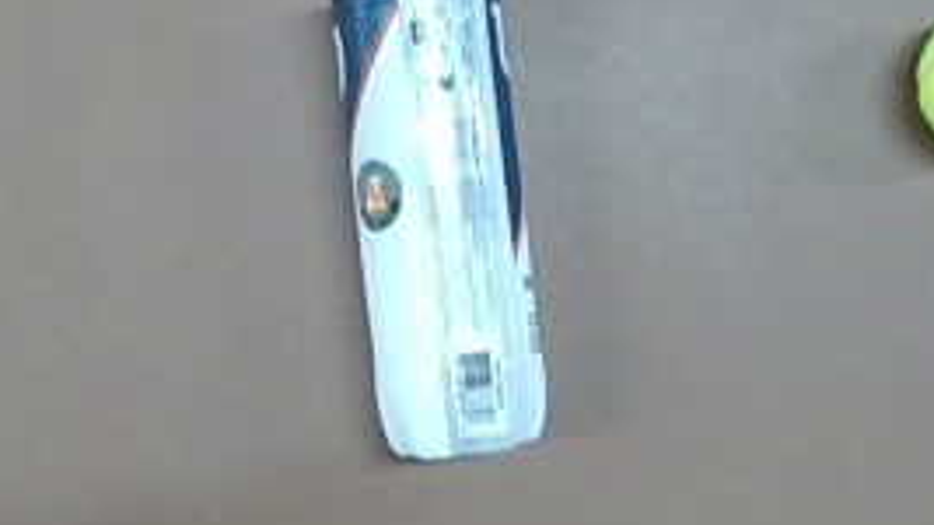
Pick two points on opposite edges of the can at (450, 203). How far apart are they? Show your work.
Actual size ~ 7.2 cm
Edges: (355, 214), (522, 195)
Size in the image = sqrt((522 - 355)**2 + (214 - 195)**2) = 168 px
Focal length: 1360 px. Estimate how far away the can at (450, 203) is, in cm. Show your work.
Depth = focal length * actual size / size in the image = 1360 * 7.2 / 168 = 58.3 cm
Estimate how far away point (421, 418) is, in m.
0.587
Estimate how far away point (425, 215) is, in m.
0.569
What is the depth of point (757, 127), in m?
0.623
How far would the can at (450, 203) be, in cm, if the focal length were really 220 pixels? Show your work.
Depth = focal length * actual size / size in the image = 220 * 7.2 / 168 = 9.4 cm
